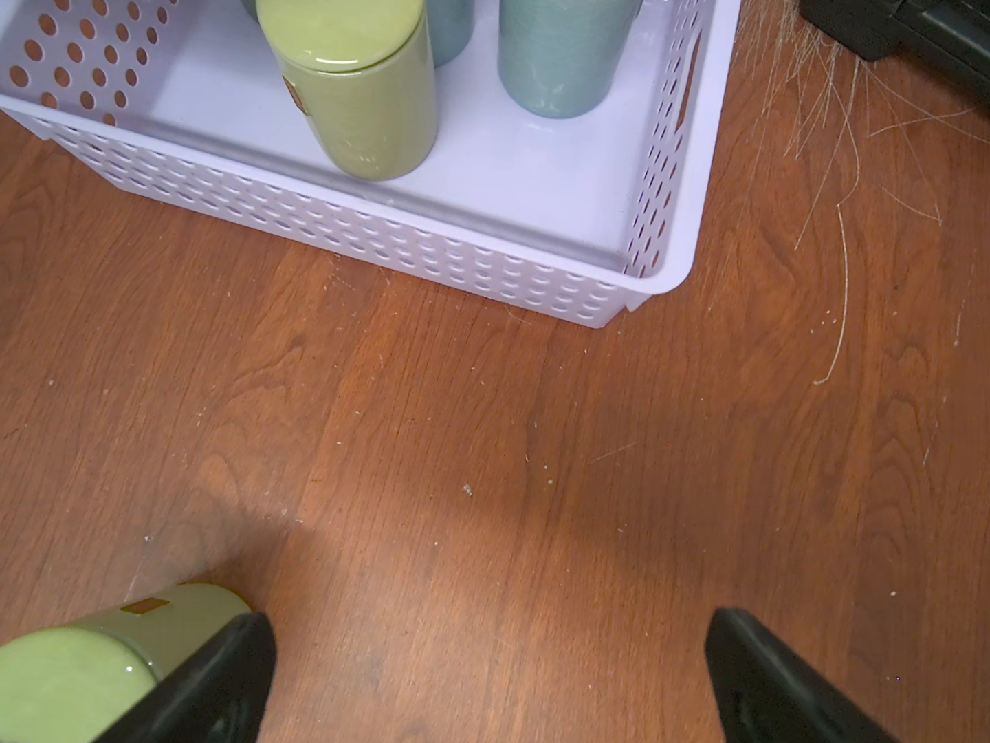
jaws-to-olive canister at (x=343, y=24) translation - 7.0 centimeters left; 12.7 centimeters up; 18.6 centimeters forward.
